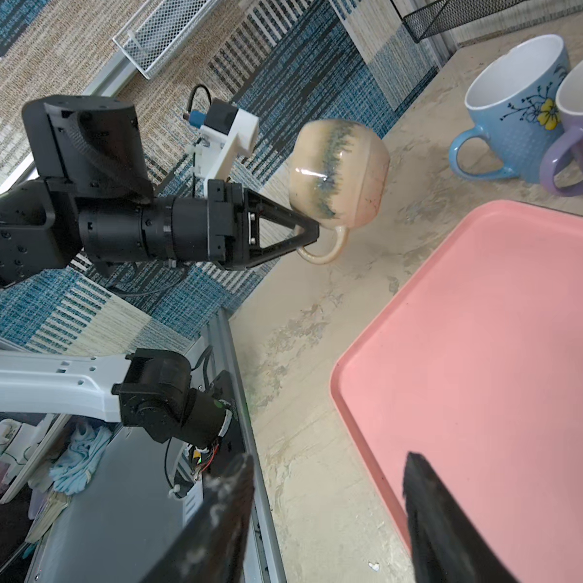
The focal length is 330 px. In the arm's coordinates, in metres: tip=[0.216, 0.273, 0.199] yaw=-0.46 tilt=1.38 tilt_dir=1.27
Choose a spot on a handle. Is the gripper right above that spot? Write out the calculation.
Handle: pixel (559, 148)
Going straight down, the gripper lands at: (524, 580)
Error right in the picture ≈ 0.148 m
Error up in the picture ≈ 0.217 m
Picture right, in the arm's axes = (cos(yaw), sin(yaw)) = (cos(-0.46), sin(-0.46)) = (0.896, -0.444)
Picture up, in the arm's axes = (-sin(yaw), cos(yaw)) = (0.444, 0.896)
Move = error right × picture right + error up × picture up = 0.148 × (0.896, -0.444) + 0.217 × (0.444, 0.896) = (0.229, 0.129) m
Goal = tip + move = (0.216, 0.273) + (0.229, 0.129) = (0.445, 0.402) m
Length of the move = √(0.229² + 0.129²) = 0.263 m
Lined up (within 0.02 m)? 0.263 ≥ 0.02, so no
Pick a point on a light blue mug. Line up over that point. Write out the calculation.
Light blue mug: pixel (517, 144)
Going straight down, the gripper lands at: (524, 580)
Error right in the picture ≈ 0.137 m, after correcting for the viewing angle (in raw pixels, the point is left of the landing spot)
Error up in the picture ≈ 0.275 m
Picture right, in the arm's axes = (cos(yaw), sin(yaw)) = (cos(-0.46), sin(-0.46)) = (0.896, -0.444)
Picture up, in the arm's axes = (-sin(yaw), cos(yaw)) = (0.444, 0.896)
Move = error right × picture right + error up × picture up = 0.137 × (0.896, -0.444) + 0.275 × (0.444, 0.896) = (0.245, 0.186) m
Goal = tip + move = (0.216, 0.273) + (0.245, 0.186) = (0.461, 0.459) m
Length of the move = √(0.245² + 0.186²) = 0.308 m
Already lined up (within 0.02 m)? 0.308 ≥ 0.02, so no
